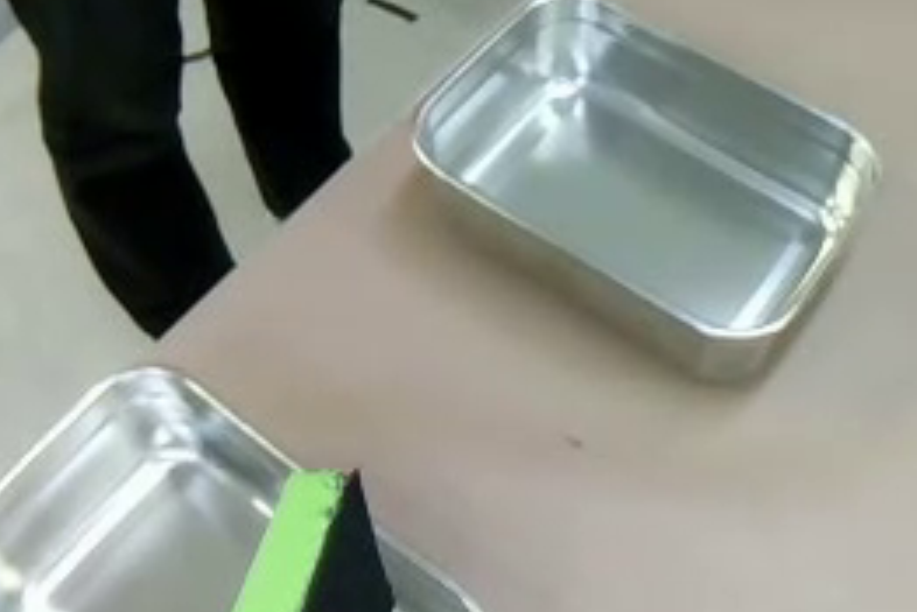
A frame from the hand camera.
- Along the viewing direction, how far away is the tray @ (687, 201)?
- roughly 58cm
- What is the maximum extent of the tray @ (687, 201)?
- roughly 18cm
